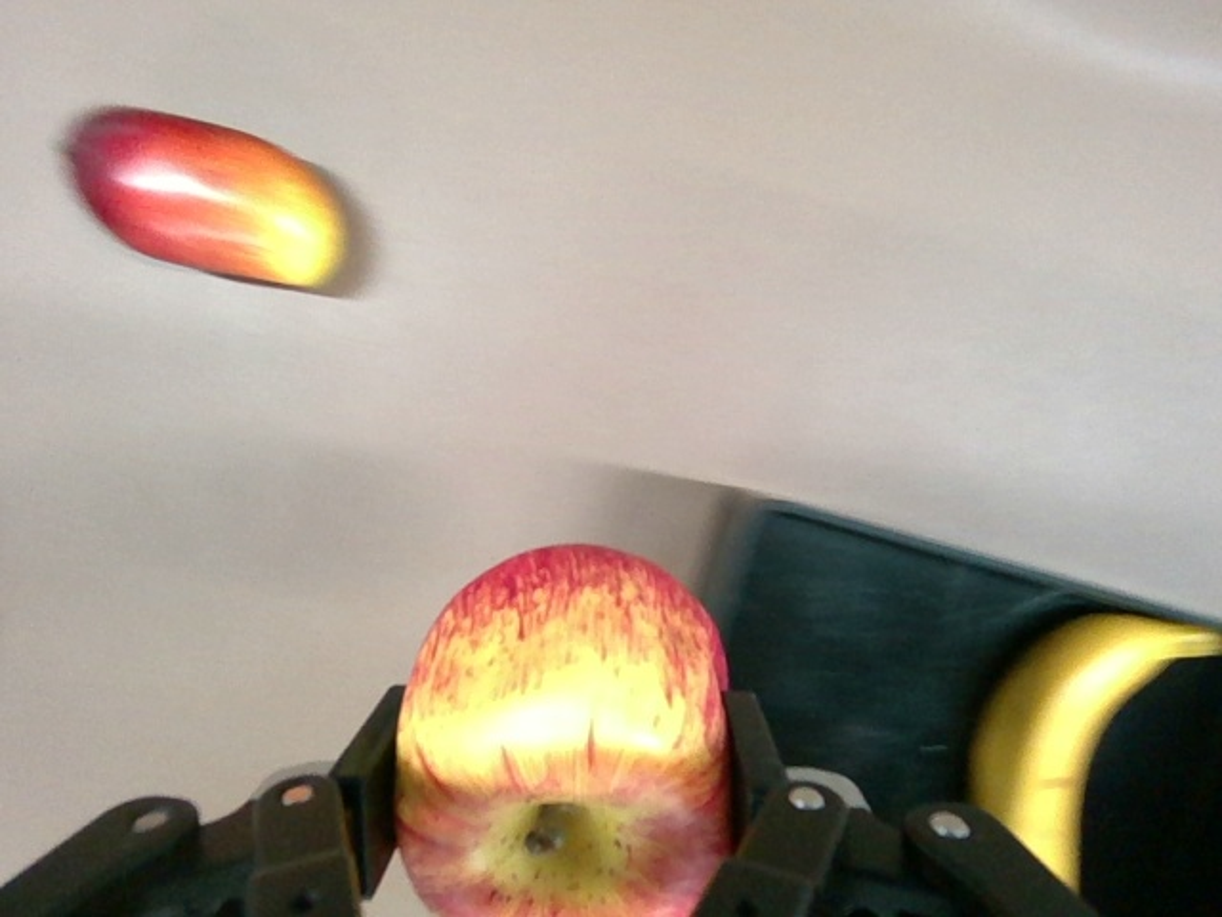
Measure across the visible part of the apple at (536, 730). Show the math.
True size ≈ 5.9 cm
Edge pixels: (398, 730), (726, 730)
Size in the image = 726 − 398 = 328 px
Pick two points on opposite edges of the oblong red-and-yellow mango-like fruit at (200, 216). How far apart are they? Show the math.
True size ≈ 6.3 cm
Edge pixels: (188, 267), (224, 126)
Size in the image = √((224 − 188)² + (267 − 126)²) = 146 px
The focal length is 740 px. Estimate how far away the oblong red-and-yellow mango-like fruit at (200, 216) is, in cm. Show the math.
Distance = focal length × true size ÷ size in the image = 740 × 6.3 ÷ 146 = 31.9 cm
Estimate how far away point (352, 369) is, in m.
0.37
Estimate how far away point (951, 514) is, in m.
0.38
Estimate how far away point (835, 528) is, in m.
0.38
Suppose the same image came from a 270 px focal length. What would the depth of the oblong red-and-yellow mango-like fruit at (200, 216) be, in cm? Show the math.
Distance = focal length × true size ÷ size in the image = 270 × 6.3 ÷ 146 = 11.7 cm
